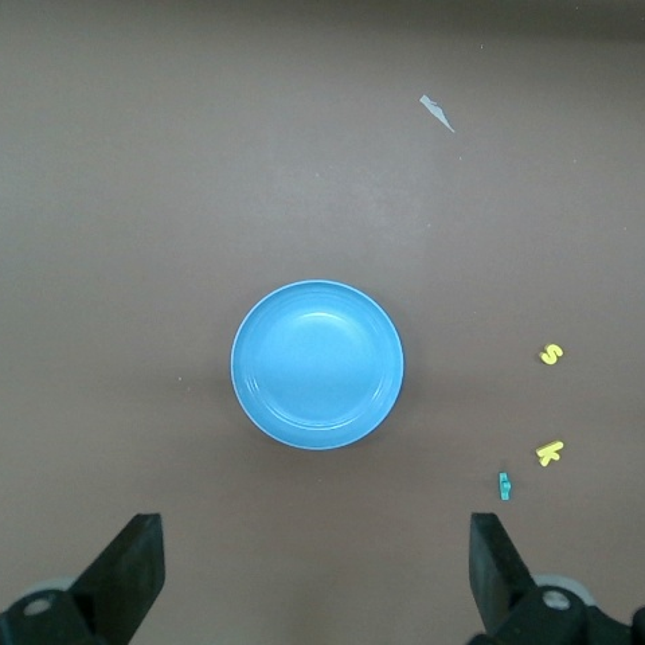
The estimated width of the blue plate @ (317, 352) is 19.6 centimeters.
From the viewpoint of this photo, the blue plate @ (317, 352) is 61.4 centimeters away.
